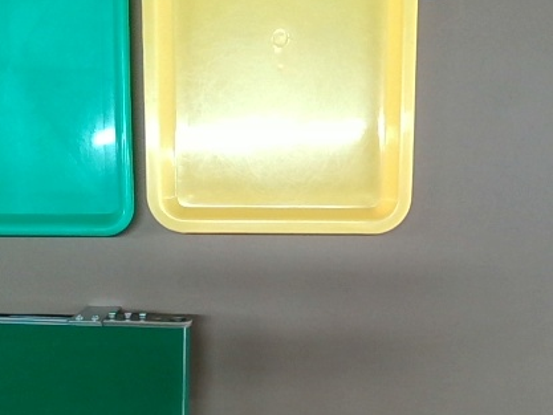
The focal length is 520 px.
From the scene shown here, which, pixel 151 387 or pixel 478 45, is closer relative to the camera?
pixel 151 387

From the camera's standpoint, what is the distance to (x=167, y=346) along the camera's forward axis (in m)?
0.480

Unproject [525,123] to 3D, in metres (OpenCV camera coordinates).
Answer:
(0.262, -0.088, 0.539)

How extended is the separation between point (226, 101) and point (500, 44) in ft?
0.949

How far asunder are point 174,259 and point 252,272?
8.4 cm

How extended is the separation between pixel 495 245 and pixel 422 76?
0.195m

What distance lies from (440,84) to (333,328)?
0.279 meters

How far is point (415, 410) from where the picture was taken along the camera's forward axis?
0.547 m

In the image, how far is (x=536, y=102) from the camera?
53.9cm

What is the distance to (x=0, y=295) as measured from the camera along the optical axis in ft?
1.783

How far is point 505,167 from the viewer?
540 millimetres

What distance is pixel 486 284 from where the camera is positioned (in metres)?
0.544

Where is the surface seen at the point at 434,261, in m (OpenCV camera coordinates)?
(0.169, 0.058, 0.543)

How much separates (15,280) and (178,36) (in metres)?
0.306

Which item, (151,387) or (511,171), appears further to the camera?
(511,171)

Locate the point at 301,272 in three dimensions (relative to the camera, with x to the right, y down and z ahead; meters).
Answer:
(0.027, 0.070, 0.543)

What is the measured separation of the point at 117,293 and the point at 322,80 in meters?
0.310

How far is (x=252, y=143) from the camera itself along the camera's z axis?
53.9 cm

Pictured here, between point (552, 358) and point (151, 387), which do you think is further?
point (552, 358)

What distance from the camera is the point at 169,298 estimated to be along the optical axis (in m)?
0.544

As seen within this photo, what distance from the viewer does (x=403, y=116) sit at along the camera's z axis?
516mm
